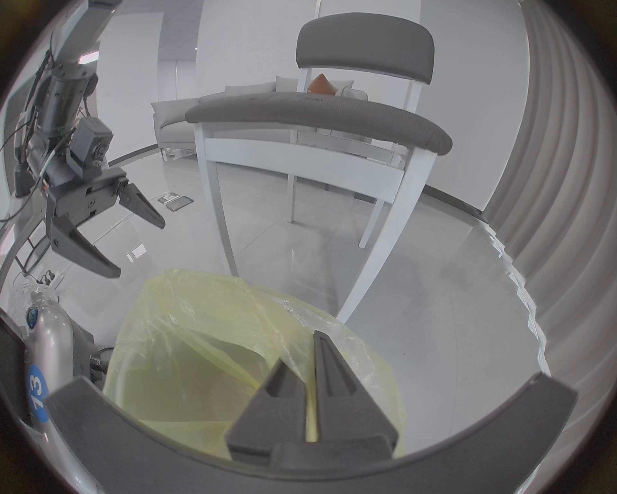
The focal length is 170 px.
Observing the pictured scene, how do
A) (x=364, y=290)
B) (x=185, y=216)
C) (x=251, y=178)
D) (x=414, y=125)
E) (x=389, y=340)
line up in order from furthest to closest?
(x=251, y=178) → (x=185, y=216) → (x=389, y=340) → (x=364, y=290) → (x=414, y=125)

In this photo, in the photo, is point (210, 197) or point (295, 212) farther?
point (295, 212)

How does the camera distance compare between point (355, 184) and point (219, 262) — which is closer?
point (355, 184)

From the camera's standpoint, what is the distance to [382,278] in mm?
561

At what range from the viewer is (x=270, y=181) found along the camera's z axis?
3.642ft

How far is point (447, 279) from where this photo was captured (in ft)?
1.90

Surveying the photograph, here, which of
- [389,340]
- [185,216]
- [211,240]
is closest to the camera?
[389,340]

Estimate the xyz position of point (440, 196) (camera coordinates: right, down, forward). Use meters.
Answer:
(1.292, -0.501, 1.330)

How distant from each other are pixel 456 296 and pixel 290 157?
761 mm

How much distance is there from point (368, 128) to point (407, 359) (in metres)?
0.51

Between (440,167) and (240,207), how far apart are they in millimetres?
1699

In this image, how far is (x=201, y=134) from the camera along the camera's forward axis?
22.2 cm

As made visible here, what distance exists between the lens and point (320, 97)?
0.13 meters

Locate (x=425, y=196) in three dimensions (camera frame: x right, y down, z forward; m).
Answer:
(1.120, -0.488, 1.351)

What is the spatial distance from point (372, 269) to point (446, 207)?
1.62 m

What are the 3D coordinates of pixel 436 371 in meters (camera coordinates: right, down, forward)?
(0.351, 0.339, 0.317)

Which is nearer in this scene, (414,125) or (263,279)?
(414,125)

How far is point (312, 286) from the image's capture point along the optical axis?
0.51 metres

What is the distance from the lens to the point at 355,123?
13.1 centimetres

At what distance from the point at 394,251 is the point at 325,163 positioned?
24.59 inches

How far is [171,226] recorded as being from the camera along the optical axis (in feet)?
2.12

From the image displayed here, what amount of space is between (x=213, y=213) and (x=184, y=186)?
0.98m

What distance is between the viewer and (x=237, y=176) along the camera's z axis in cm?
114.9
